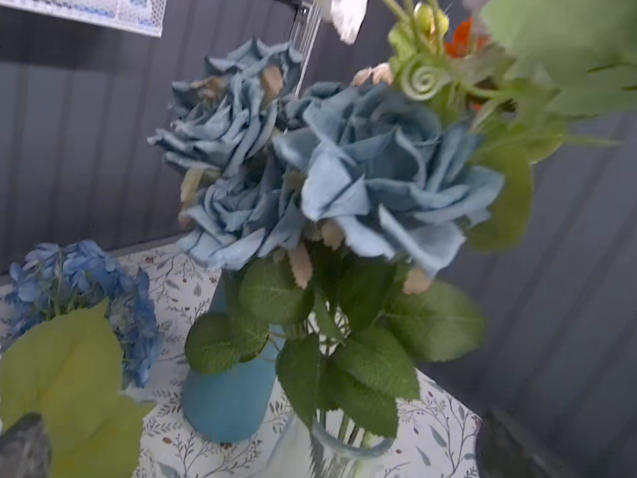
Give me the fingertip distance to the blue vase at x=231, y=404. [millimeters]
384
